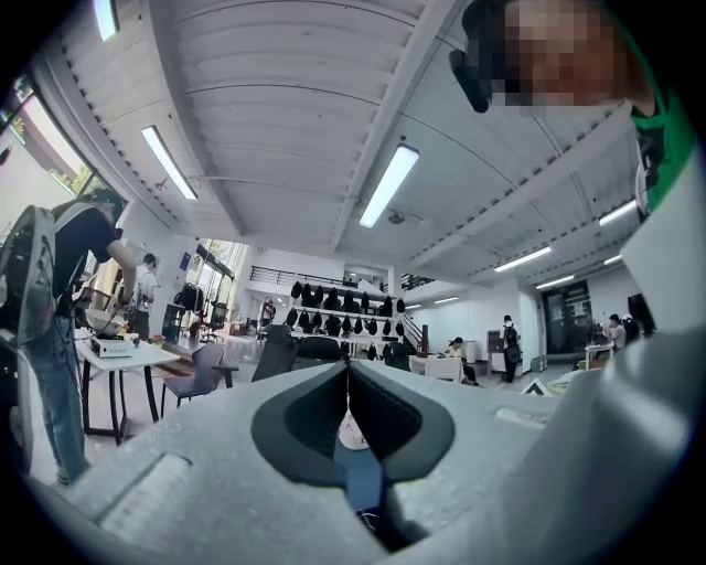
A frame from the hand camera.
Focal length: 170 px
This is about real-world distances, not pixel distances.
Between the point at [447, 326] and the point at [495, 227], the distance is 4.24m.
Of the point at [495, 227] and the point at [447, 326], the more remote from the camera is the point at [447, 326].
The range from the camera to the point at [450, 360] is 2.60m.
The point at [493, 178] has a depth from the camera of 1.47m.
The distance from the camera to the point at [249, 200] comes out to 2.30m.
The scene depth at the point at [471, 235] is 2.35m.
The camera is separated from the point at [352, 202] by 2.06m.
